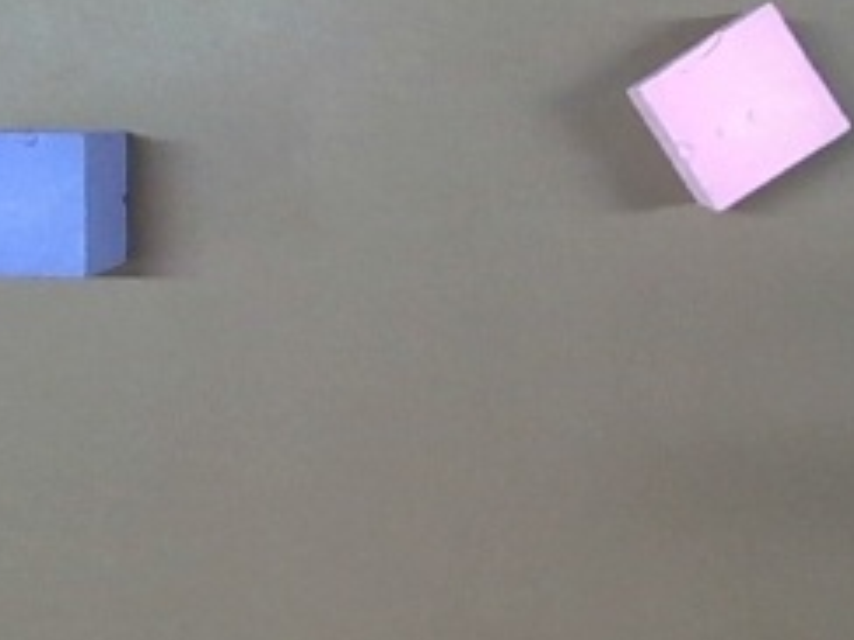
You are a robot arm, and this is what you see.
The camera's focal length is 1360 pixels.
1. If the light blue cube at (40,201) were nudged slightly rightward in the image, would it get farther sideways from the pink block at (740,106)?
No
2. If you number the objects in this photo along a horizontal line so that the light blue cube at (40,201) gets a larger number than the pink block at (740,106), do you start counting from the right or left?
Right
